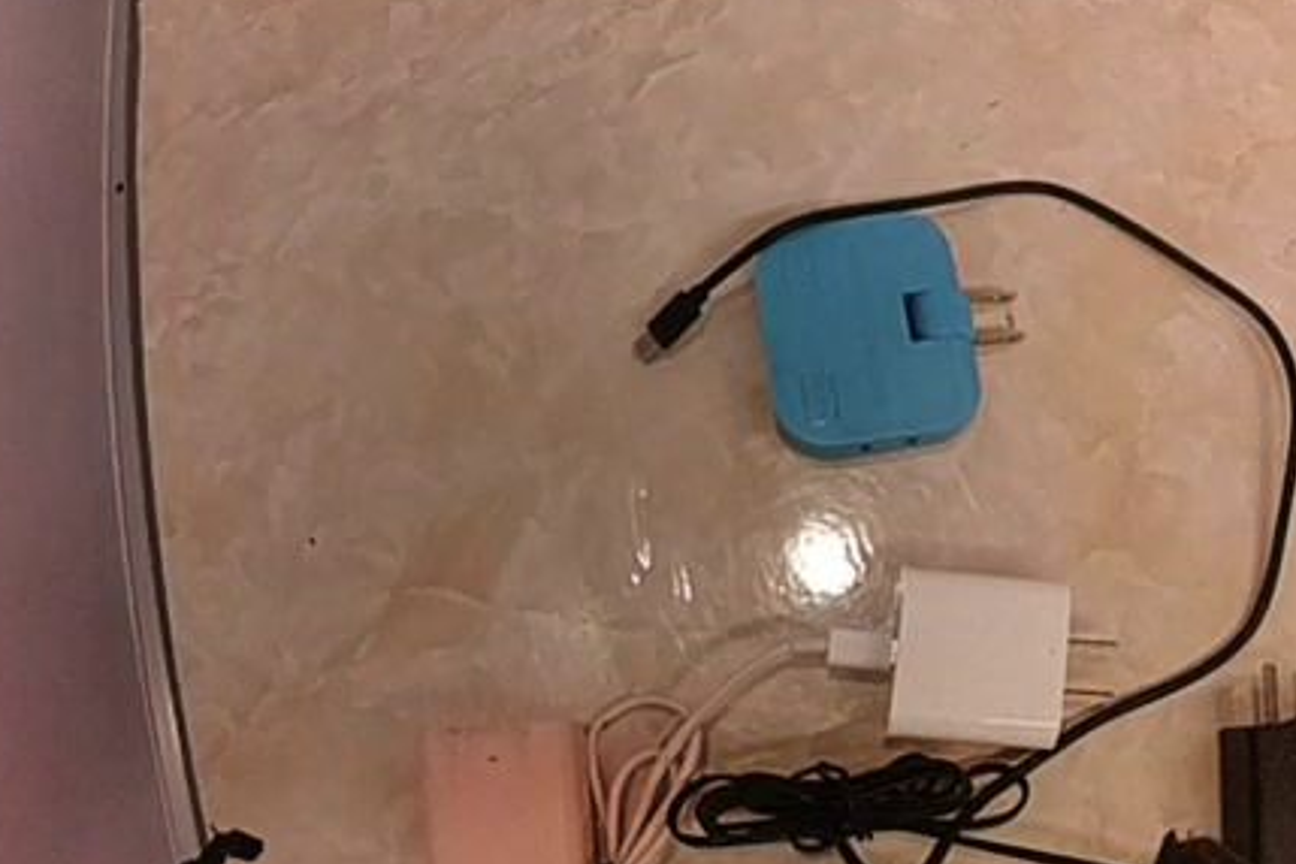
Looking at a transparency of this image from its reverse side, is the black plug adapter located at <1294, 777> to the right or left?
A: right B: left
Answer: B
Of the two upright gridlines in a rule-of-thirds overlay, which one, right or left, is closer to the black plug adapter?
A: right B: left
Answer: A
Taking image rows numbered from the top, is the row of the teal charger located at <871, 330> minus the row of the black plug adapter positive or negative?
A: negative B: positive
Answer: A
A scanner reads this picture one horizontal line at a time, beginning with the top line. Which of the black plug adapter or the teal charger located at <871, 330> does it reach first?
A: the teal charger B: the black plug adapter
Answer: A
